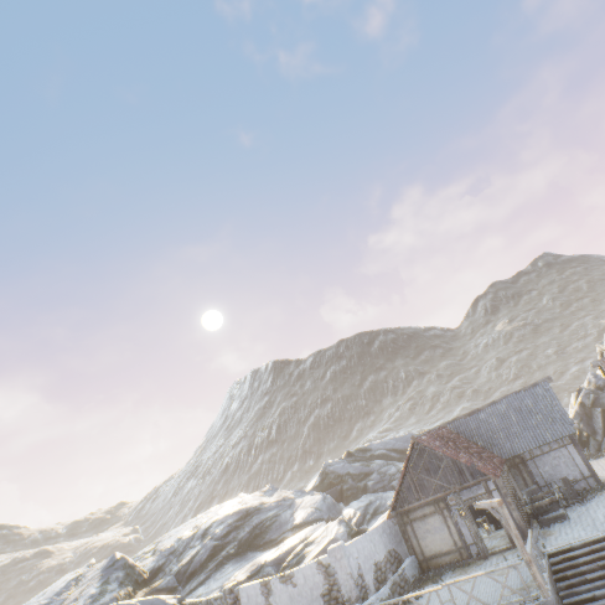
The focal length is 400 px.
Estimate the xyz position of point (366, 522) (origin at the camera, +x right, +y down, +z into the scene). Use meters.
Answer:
(4.89, 16.01, 30.50)

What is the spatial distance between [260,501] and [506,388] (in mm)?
59626

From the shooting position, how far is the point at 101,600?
23.9 m

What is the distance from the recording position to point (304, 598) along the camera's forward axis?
734 inches

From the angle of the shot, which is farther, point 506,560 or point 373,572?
point 373,572

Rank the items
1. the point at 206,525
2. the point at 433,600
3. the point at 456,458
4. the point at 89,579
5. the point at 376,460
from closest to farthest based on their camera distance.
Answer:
the point at 433,600, the point at 456,458, the point at 89,579, the point at 206,525, the point at 376,460

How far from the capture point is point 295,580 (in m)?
19.0

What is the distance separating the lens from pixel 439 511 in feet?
68.3

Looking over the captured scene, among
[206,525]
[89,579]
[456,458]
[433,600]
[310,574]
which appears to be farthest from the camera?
[206,525]

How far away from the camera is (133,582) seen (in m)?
27.7

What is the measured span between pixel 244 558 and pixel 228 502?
8711 millimetres

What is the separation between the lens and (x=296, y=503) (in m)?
34.5

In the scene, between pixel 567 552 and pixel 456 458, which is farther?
pixel 456 458

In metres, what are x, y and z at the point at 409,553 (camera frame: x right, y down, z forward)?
(5.62, 12.73, 21.21)

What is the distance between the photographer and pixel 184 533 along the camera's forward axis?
110 ft

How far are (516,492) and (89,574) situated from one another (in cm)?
2628

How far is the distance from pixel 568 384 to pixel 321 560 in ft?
203

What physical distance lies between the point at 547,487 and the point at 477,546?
659cm

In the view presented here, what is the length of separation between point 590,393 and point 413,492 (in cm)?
1974

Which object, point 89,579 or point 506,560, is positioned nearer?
point 506,560

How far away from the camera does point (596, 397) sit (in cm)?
3036

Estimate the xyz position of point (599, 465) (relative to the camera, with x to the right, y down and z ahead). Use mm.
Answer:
(19962, 10799, 26307)

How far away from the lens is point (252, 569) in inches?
990
